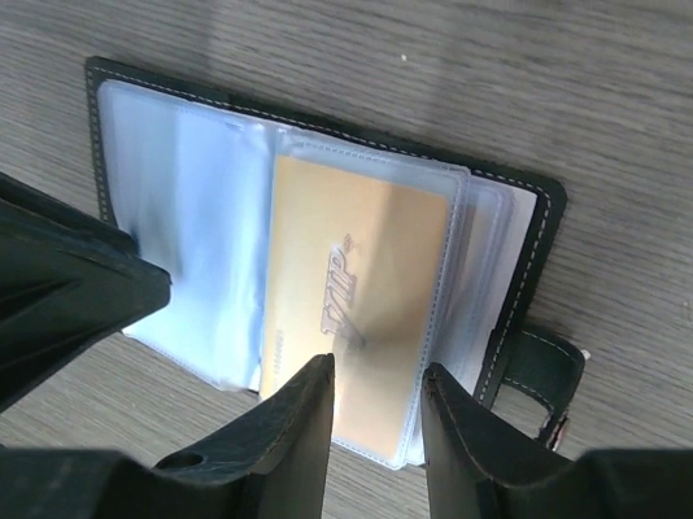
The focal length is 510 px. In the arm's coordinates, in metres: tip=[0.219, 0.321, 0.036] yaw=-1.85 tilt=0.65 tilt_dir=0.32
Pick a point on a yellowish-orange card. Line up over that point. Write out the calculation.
Yellowish-orange card: pixel (354, 239)
Spot straight below the gripper: (381, 365)
Gap right in the image ≈ -0.008 m
Gap up in the image ≈ 0.038 m
Image right, in the arm's axes = (cos(yaw), sin(yaw)) = (cos(-1.85), sin(-1.85)) = (-0.276, -0.961)
Image up, in the arm's axes = (-sin(yaw), cos(yaw)) = (0.961, -0.276)
Move = gap right × image right + gap up × image up = -0.008 × (-0.276, -0.961) + 0.038 × (0.961, -0.276) = (0.039, -0.003) m
New position = tip + move = (0.219, 0.321) + (0.039, -0.003) = (0.258, 0.318) m
Distance to move = √(0.039² + (-0.003)²) = 0.039 m
Lined up before moving (within 0.02 m)? 0.039 ≥ 0.02, so no
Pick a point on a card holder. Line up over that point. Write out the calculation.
Card holder: pixel (231, 139)
Spot straight below the gripper: (381, 365)
Gap right in the image ≈ -0.051 m
Gap up in the image ≈ 0.065 m
Image right, in the arm's axes = (cos(yaw), sin(yaw)) = (cos(-1.85), sin(-1.85)) = (-0.276, -0.961)
Image up, in the arm's axes = (-sin(yaw), cos(yaw)) = (0.961, -0.276)
Move = gap right × image right + gap up × image up = -0.051 × (-0.276, -0.961) + 0.065 × (0.961, -0.276) = (0.077, 0.031) m
New position = tip + move = (0.219, 0.321) + (0.077, 0.031) = (0.296, 0.352) m
Distance to move = √(0.077² + 0.031²) = 0.083 m
Lined up before moving (within 0.02 m)? 0.083 ≥ 0.02, so no
